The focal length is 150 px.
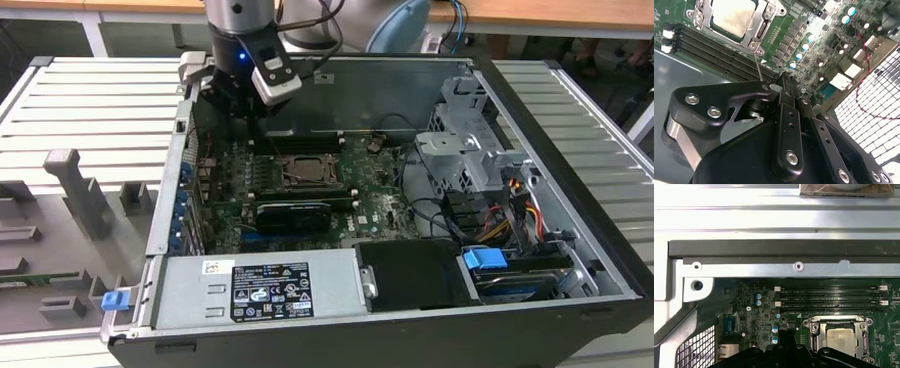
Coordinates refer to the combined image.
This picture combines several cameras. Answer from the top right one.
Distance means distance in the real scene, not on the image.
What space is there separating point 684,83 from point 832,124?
0.173 meters

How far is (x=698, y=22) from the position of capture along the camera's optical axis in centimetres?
18.0

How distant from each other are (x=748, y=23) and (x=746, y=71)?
65mm

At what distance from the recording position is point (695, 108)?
6.6 centimetres

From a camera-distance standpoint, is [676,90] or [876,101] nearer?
[676,90]

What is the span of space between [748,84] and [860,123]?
12.1 cm

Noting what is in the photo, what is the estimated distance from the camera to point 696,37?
19.2 cm

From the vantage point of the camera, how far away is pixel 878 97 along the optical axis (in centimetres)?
14.6

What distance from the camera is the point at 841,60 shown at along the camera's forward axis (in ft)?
0.646

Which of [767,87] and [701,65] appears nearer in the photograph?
[767,87]

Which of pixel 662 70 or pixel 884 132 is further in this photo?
pixel 662 70

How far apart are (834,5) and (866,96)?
0.099 m

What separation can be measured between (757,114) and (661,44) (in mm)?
186

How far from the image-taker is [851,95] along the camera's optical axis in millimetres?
183

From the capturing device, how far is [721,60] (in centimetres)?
20.8

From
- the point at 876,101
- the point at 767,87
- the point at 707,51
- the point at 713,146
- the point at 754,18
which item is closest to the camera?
the point at 713,146

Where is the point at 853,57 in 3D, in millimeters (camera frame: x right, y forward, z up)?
(93, 183, 41)

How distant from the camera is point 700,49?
201mm

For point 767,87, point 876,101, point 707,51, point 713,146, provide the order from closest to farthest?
point 713,146 < point 767,87 < point 876,101 < point 707,51

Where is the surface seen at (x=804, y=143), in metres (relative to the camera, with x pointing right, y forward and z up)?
(0.015, 0.083, -0.029)

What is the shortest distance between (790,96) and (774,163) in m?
0.064

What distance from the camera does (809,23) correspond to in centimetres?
17.8

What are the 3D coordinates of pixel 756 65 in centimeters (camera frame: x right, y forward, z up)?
(-2.7, 21.0, 3.6)
